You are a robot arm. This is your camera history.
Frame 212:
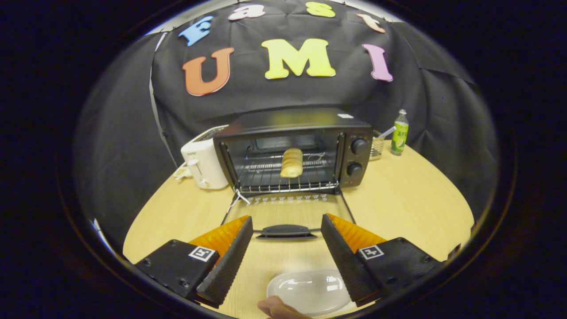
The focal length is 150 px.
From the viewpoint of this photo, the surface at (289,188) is 0.326 metres away.
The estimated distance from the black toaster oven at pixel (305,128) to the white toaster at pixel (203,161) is 0.257 metres.
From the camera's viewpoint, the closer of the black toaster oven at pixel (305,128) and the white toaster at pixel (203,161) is the black toaster oven.
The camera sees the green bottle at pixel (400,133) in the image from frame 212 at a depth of 0.420 metres.
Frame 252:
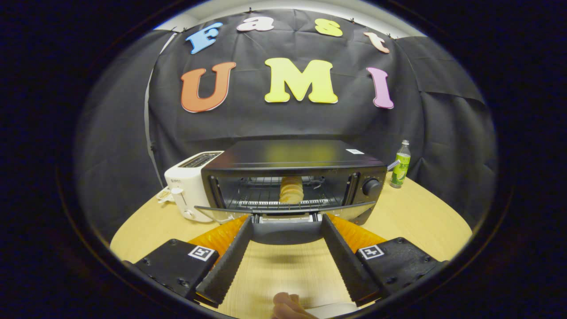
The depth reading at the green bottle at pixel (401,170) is 0.427 metres.
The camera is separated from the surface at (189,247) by 0.063 metres.
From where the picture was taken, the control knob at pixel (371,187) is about 0.216 metres away.
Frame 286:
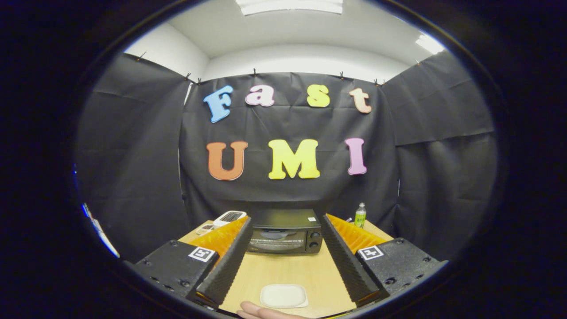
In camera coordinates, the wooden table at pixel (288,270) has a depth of 0.407 metres.
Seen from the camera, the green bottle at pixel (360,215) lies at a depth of 0.651 metres.
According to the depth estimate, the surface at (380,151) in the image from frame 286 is 1.030 metres from the camera.
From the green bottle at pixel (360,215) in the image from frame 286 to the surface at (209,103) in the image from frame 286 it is 1.533 metres.
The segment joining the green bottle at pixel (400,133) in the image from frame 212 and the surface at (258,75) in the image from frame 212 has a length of 0.713 metres.
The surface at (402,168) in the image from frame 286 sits 0.961 metres from the camera.
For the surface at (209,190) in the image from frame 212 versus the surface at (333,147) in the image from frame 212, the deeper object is the surface at (209,190) in the image from frame 212.
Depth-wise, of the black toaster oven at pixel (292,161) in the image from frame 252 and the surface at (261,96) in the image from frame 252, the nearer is the black toaster oven at pixel (292,161) in the image from frame 252.
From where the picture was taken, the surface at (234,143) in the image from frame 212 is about 0.304 metres away.
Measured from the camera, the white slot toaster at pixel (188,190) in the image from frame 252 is 0.240 metres away.
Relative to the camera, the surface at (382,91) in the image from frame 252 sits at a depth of 0.594 metres.
